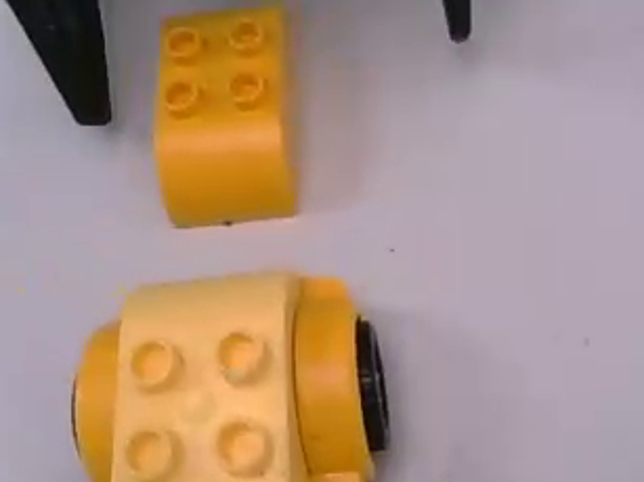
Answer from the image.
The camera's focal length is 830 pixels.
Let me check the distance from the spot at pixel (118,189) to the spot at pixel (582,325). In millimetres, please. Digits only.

121

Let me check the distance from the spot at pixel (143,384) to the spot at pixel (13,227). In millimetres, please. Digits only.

92

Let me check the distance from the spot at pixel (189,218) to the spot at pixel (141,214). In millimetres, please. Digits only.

15

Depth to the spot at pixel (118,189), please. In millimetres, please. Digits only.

217

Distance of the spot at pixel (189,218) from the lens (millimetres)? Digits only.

205

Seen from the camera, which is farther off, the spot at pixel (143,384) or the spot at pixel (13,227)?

spot at pixel (13,227)

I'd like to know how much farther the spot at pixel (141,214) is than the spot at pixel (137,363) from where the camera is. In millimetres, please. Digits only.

62

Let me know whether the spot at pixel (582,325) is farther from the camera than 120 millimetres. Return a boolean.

true

